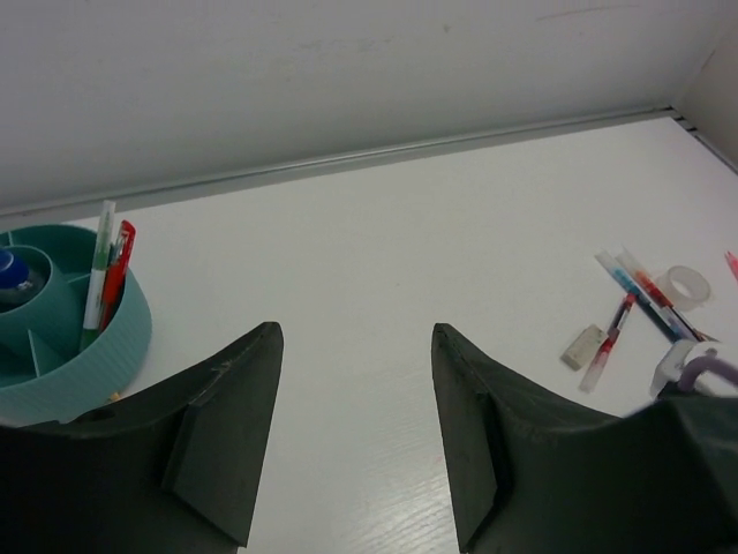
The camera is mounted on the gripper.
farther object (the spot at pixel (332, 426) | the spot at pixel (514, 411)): The spot at pixel (332, 426)
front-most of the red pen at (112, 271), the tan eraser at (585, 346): The red pen
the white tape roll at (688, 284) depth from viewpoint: 524 millimetres
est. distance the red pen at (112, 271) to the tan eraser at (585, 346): 436 millimetres
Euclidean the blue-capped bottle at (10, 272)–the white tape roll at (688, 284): 657 millimetres
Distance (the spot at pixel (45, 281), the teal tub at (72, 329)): 41 millimetres
